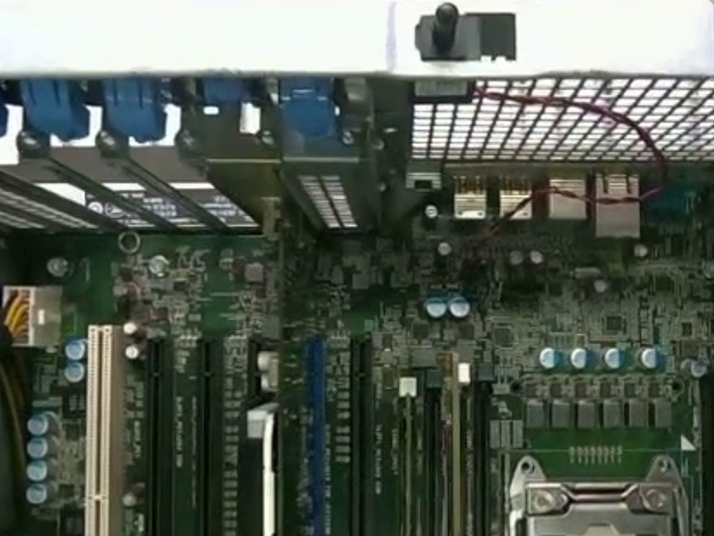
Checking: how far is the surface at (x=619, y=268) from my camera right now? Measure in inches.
Approx. 10.9 inches.

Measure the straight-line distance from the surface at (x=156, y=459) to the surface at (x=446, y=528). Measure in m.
Approx. 0.119 metres.

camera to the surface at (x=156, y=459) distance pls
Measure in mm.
Approx. 273 millimetres.

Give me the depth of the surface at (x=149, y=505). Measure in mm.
Approx. 270 millimetres.

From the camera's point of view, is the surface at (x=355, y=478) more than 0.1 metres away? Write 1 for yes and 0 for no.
1

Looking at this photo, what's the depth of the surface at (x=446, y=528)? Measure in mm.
Approx. 267 millimetres.

